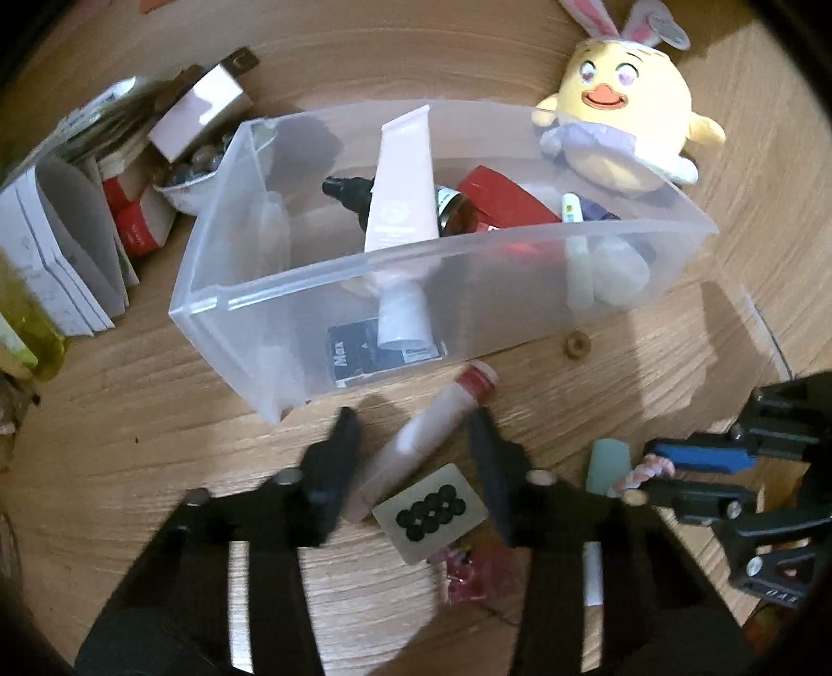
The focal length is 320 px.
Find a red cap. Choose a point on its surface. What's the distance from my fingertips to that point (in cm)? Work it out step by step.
Where the fingertips would meet: at (414, 419), depth ≈ 13.1 cm
Red cap: at (477, 381), depth ≈ 12.7 cm
Ahead = object depth - fingertip depth = 12.7 - 13.1 = -0.4 cm
Right of the fingertips ≈ 2.5 cm
Down from the fingertips ≈ -1.6 cm
Straight-line distance = √(ahead² + right² + down²) = √((-0.4)² + 2.5² + (-1.6)²) = 3.0 cm
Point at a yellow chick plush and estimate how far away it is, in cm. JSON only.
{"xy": [619, 135], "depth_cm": 18.6}
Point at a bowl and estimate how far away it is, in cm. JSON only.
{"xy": [192, 192], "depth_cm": 16.1}
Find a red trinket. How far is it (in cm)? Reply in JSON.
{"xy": [468, 572], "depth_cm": 8.9}
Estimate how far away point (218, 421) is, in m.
0.12
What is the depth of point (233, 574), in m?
0.09
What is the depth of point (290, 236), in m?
0.20
